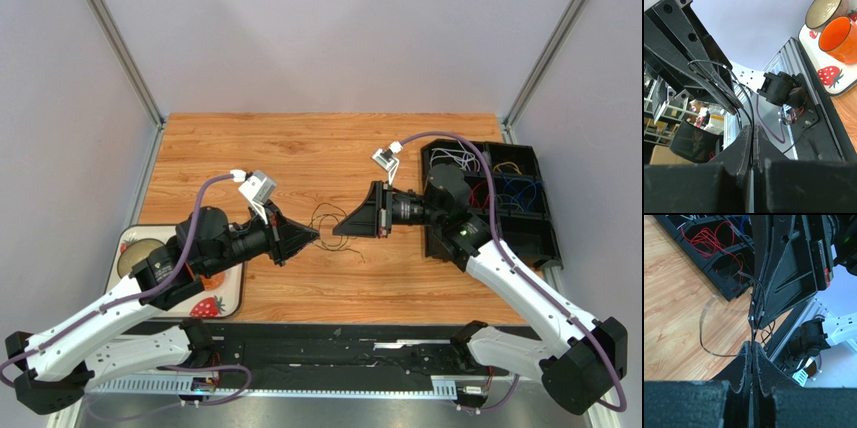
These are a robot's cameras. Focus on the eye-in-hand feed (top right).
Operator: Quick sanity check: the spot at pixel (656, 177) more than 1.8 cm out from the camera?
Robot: yes
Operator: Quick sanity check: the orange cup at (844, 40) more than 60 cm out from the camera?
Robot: no
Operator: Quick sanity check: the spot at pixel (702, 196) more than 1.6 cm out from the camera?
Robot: yes
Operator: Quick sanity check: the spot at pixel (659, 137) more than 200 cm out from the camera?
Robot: yes
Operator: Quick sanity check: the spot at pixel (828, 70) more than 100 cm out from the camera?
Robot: no
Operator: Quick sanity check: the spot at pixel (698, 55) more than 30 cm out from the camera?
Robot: no
